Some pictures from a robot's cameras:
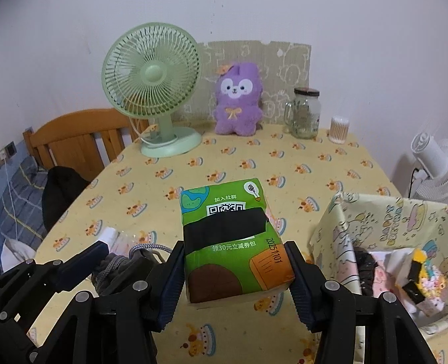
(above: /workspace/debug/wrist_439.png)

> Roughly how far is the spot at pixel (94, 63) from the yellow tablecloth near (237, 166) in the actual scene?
Around 0.706 m.
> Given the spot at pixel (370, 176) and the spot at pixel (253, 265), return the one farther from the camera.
I'd go with the spot at pixel (370, 176).
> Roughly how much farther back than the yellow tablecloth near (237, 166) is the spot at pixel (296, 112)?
Looks like 0.084 m.
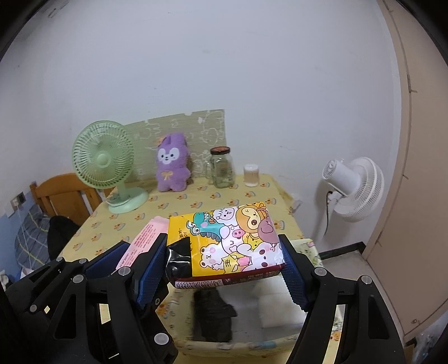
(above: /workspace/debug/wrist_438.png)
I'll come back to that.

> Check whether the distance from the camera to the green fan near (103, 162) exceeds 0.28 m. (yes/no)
Yes.
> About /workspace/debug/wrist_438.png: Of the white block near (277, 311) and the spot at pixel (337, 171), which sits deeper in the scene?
The spot at pixel (337, 171) is more distant.
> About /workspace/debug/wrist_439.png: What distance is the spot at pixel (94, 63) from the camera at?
Around 0.580 m.
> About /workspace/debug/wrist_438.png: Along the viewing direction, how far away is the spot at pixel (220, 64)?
Its depth is about 0.520 m.
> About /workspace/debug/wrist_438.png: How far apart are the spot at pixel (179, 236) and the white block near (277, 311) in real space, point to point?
I get 0.204 m.
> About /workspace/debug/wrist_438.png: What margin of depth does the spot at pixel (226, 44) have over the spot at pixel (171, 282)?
Something like 0.385 m.
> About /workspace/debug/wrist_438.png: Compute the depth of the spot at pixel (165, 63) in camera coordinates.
Roughly 0.507 m.
